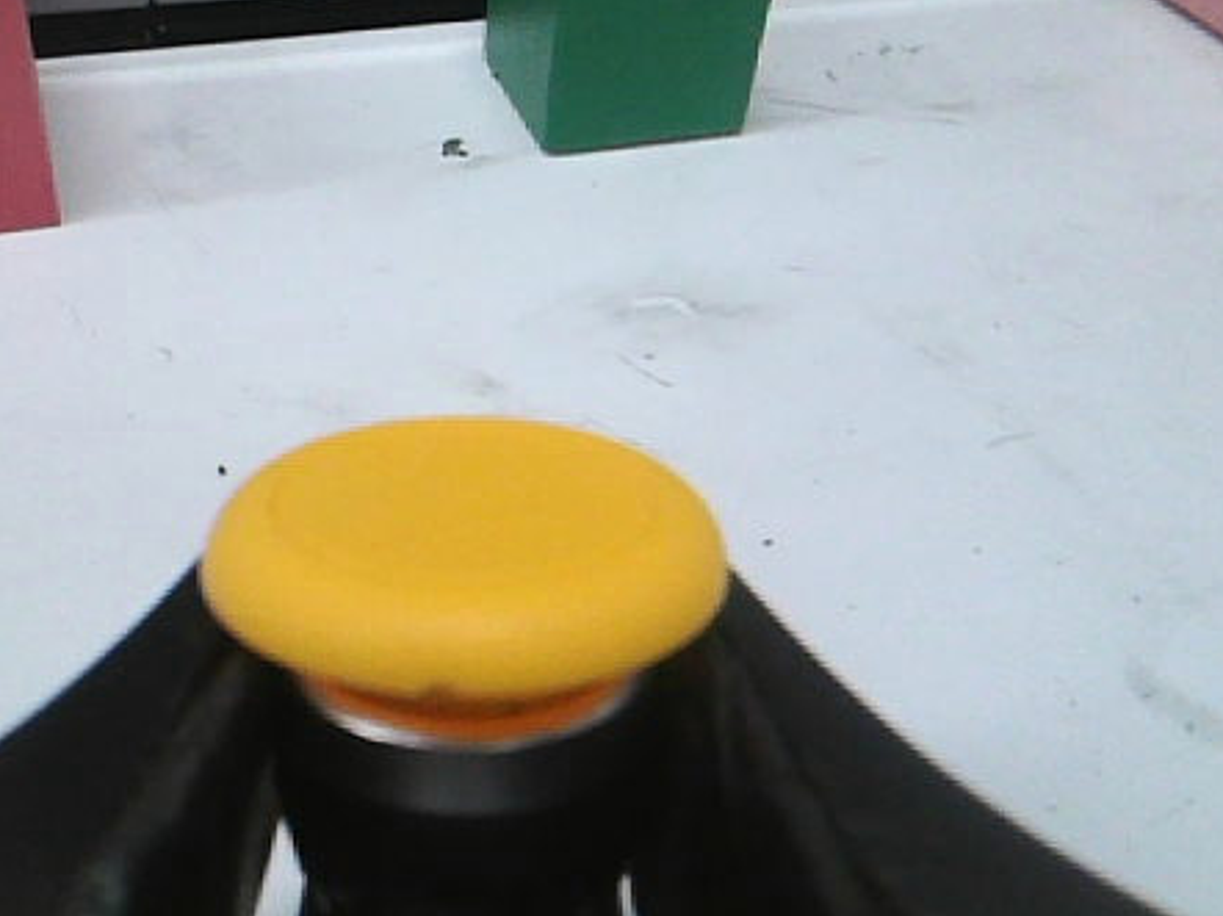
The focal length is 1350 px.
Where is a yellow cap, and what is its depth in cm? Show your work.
Pixel: (416, 560)
Opposite edges: (203, 560), (723, 560)
Apparent size = 723 − 203 = 520 px
Physical size ≈ 3.8 cm
Distance from the camera = focal length × physical size ÷ apparent size = 1350 × 3.8 ÷ 520 = 9.9 cm
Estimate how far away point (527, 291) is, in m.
0.258
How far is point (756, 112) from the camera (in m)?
0.321
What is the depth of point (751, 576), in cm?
20.4
